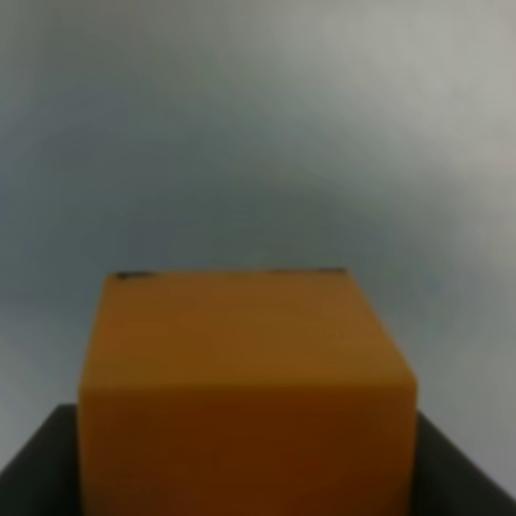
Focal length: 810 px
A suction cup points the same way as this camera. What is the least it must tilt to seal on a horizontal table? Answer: 18 deg
